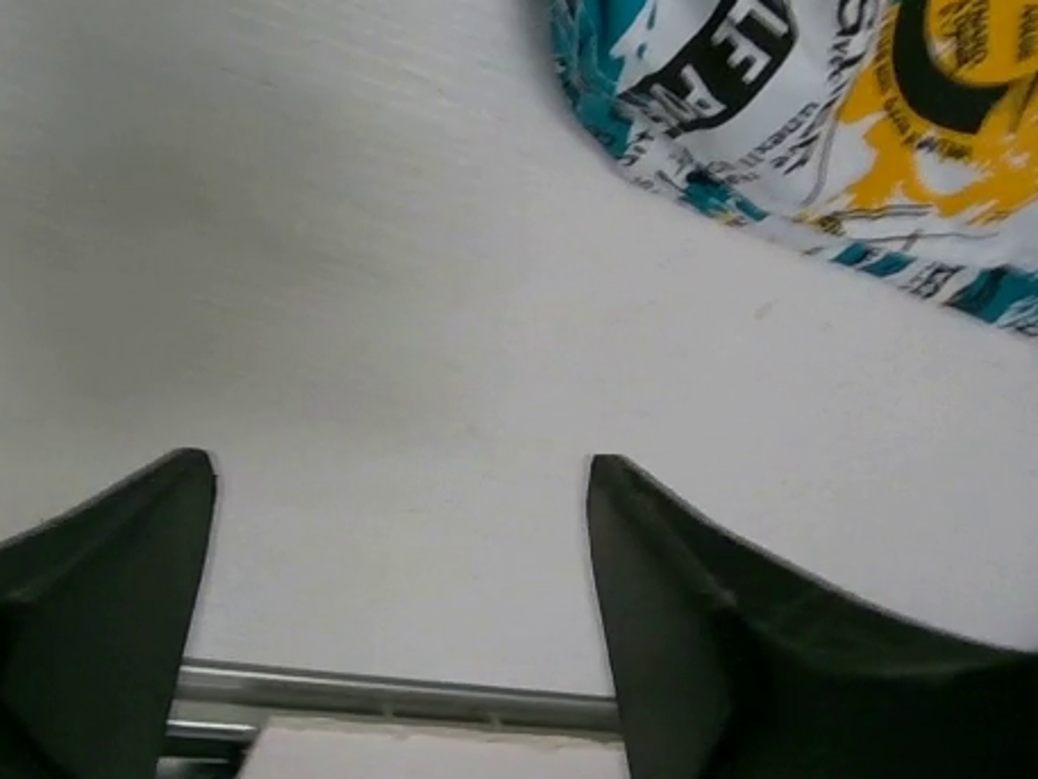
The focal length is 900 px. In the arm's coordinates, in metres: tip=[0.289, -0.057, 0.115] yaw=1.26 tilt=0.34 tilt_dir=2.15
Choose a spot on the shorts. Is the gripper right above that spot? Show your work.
Shorts: pixel (877, 35)
Spot straight below the gripper: (325, 207)
Error right in the image: about 0.122 m
Error up in the image: about 0.046 m
Image right, in the arm's axes = (cos(yaw), sin(yaw)) = (cos(1.26), sin(1.26)) = (0.306, 0.952)
Image up, in the arm's axes = (-sin(yaw), cos(yaw)) = (-0.952, 0.306)
Move = error right * image right + error up * image up = 0.122 * (0.306, 0.952) + 0.046 * (-0.952, 0.306) = (-0.006, 0.130) m
Target = tip + move = (0.289, -0.057) + (-0.006, 0.130) = (0.283, 0.073) m
Length of the move = sqrt((-0.006)^2 + 0.130^2) = 0.130 m
Lined up (within 0.02 m)? 0.130 >= 0.02, so no
